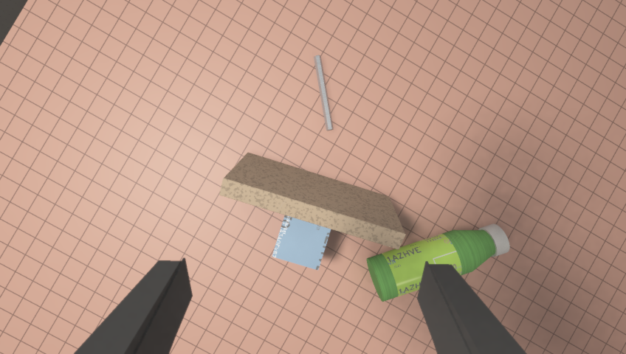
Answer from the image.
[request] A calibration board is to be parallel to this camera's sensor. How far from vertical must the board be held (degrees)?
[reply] 87 degrees
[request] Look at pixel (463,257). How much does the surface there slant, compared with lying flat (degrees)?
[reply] 3 degrees
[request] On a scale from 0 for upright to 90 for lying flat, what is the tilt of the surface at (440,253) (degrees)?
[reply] 59 degrees
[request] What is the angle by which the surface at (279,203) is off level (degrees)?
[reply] 20 degrees
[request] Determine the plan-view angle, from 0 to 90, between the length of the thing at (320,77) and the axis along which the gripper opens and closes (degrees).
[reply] 79 degrees
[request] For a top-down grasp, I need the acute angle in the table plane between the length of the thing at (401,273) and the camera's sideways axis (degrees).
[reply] 17 degrees
